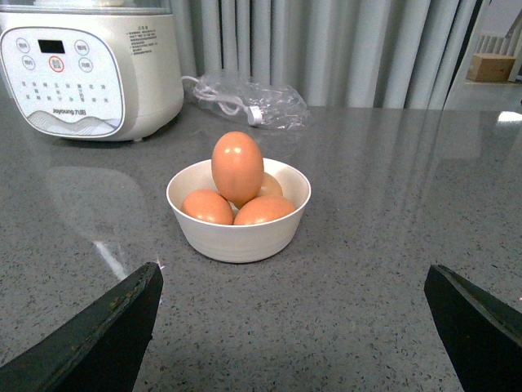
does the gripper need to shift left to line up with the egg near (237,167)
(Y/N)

Y

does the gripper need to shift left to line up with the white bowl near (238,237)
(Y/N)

Y

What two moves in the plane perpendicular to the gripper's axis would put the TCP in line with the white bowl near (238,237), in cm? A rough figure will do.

left: 2, down: 7

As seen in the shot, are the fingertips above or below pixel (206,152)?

below

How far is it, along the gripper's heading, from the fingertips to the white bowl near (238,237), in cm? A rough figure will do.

11

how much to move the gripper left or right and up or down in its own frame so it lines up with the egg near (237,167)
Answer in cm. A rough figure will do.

left: 3, down: 4

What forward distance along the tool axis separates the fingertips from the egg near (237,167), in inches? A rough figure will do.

6

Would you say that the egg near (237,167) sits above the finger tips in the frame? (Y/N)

Y

